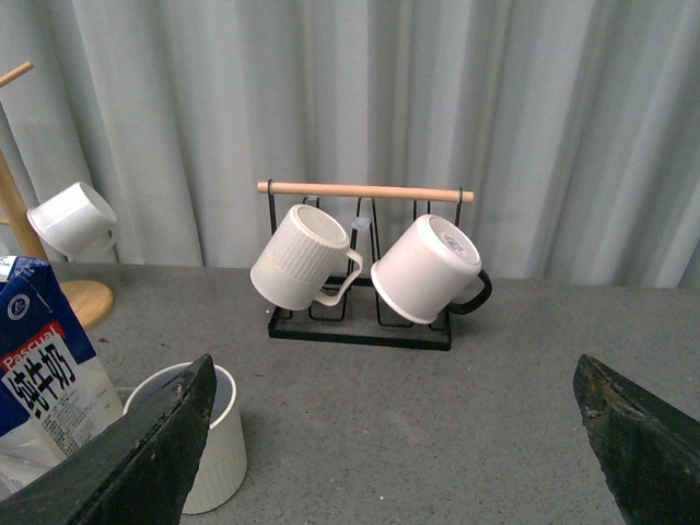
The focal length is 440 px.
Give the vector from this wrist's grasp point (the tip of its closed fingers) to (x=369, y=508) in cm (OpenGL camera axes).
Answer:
(0.7, -17.6, -25.6)

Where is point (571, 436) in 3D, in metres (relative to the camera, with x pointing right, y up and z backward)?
(0.213, -0.163, -0.416)

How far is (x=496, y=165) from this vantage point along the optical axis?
2.058 ft

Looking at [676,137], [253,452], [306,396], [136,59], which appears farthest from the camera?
[676,137]

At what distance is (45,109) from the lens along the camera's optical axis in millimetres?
568

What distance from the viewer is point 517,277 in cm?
68.5

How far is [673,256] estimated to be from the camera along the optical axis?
24.96 inches

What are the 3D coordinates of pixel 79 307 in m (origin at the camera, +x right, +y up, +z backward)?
(-0.366, -0.054, -0.582)

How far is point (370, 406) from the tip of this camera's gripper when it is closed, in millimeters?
370

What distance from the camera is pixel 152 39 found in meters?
0.527

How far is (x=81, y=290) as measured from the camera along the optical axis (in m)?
0.617

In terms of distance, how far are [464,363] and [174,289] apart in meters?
0.420

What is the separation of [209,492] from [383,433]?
165 mm

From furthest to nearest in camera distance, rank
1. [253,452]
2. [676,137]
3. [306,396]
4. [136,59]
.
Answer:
[676,137] > [136,59] > [306,396] > [253,452]

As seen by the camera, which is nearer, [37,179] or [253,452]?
[253,452]

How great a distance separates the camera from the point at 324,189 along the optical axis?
0.513 m

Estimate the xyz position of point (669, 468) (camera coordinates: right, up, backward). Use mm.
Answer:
(53, -34, -72)

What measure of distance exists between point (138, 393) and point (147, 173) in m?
0.380

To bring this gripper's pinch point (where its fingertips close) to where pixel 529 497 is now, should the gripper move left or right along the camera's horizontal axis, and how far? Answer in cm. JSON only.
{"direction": "right", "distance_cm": 14.3}

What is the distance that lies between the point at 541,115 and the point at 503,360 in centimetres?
31.9

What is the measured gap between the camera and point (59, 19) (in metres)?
0.534

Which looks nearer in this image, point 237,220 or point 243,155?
point 243,155

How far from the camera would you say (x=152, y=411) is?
7.8cm

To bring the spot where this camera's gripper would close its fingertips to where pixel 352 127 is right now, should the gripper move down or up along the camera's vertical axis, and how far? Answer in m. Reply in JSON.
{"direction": "up", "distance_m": 0.209}

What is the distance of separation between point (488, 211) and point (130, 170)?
0.522 metres

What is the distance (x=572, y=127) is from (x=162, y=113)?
0.543 meters
